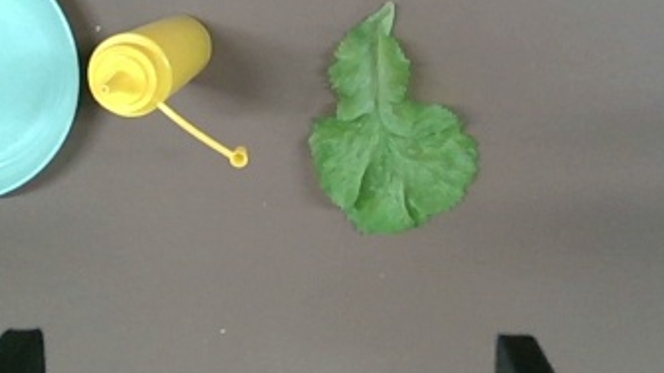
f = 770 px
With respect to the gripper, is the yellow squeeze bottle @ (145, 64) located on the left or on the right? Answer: left
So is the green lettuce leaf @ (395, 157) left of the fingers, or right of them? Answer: right
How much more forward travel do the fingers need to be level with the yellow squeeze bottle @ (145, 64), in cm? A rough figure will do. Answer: 26 cm
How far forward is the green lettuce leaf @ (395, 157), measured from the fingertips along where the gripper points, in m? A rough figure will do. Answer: 0.40 m
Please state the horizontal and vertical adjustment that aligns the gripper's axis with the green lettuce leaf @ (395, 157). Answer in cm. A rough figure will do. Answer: right 6 cm, down 5 cm
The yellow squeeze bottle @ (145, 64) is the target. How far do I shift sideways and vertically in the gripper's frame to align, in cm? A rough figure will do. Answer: left 9 cm, up 3 cm
